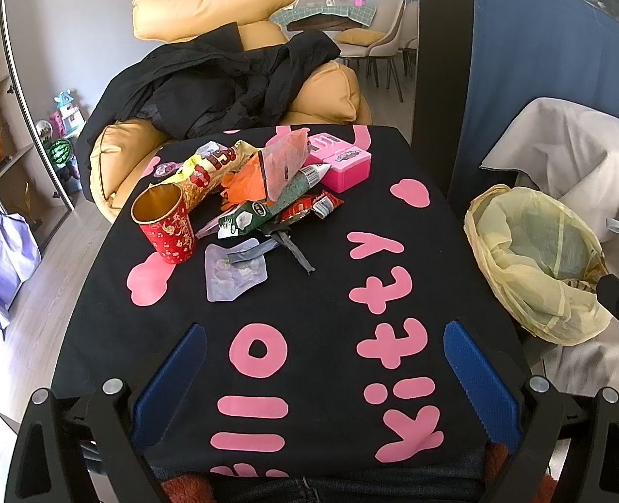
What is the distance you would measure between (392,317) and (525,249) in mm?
289

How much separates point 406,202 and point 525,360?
0.907ft

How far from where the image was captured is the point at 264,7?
82.6 cm

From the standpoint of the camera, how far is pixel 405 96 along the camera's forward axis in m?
2.19

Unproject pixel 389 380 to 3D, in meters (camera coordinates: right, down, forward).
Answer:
(0.072, 0.118, 0.247)

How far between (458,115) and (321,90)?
321 millimetres

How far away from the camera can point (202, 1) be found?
0.75 m

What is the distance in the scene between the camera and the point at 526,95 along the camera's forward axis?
434 millimetres

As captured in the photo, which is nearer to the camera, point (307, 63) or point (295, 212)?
point (295, 212)

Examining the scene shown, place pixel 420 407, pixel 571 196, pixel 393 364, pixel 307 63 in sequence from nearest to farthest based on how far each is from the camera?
pixel 420 407 < pixel 393 364 < pixel 571 196 < pixel 307 63

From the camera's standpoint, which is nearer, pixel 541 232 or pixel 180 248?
pixel 180 248

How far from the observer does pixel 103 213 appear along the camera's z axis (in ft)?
2.09

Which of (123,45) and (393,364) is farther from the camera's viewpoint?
(123,45)

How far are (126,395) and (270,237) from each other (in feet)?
0.98

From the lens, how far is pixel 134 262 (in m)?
0.35

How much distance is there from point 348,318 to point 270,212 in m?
0.15

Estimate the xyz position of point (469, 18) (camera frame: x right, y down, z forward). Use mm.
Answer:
(297, -439, 371)

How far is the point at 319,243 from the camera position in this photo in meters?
0.37

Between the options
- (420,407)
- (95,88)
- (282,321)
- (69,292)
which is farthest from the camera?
(95,88)

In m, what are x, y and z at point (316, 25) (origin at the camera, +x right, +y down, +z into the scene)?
(0.039, -1.916, 2.009)

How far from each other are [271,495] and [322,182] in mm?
415

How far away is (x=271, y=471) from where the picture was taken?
0.633ft

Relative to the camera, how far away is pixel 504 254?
306mm
